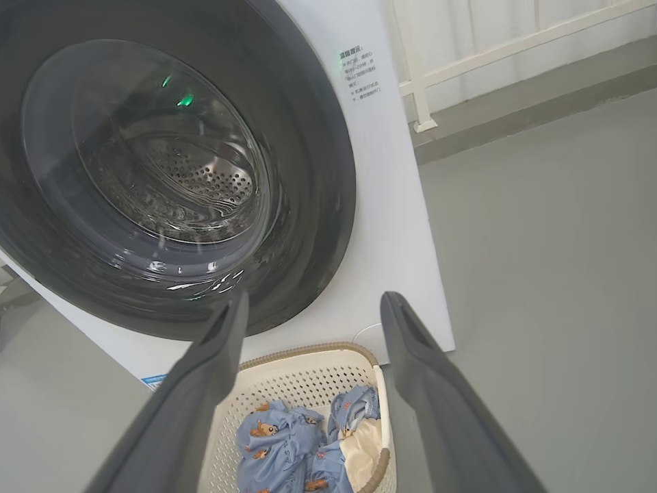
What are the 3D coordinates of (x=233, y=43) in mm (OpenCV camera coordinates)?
(-78, -165, 281)

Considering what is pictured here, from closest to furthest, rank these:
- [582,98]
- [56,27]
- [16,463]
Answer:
[56,27]
[16,463]
[582,98]

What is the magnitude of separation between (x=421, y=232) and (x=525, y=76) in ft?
3.95

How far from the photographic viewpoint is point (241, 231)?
465 mm

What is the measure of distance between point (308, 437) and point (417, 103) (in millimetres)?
1099

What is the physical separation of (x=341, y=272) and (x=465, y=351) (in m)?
0.28

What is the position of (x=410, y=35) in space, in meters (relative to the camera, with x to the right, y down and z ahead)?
(0.249, -0.643, 1.095)

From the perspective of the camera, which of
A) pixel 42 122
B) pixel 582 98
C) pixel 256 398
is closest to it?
pixel 42 122

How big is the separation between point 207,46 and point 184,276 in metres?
0.30

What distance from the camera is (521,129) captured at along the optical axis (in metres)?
1.13

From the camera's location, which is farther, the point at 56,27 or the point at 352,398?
the point at 352,398

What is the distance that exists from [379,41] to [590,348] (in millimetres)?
520

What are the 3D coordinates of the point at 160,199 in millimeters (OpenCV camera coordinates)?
(-233, -65, 455)

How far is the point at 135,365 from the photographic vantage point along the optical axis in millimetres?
579

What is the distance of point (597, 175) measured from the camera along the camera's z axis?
82.5 centimetres

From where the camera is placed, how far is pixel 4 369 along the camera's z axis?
1103 mm

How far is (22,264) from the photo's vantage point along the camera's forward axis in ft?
1.35

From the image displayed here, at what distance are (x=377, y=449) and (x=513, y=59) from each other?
4.528ft

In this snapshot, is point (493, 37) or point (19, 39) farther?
point (493, 37)

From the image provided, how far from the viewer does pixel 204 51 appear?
290mm

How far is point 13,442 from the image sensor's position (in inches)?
30.39

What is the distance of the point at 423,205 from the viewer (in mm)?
413

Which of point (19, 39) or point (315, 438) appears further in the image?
point (315, 438)
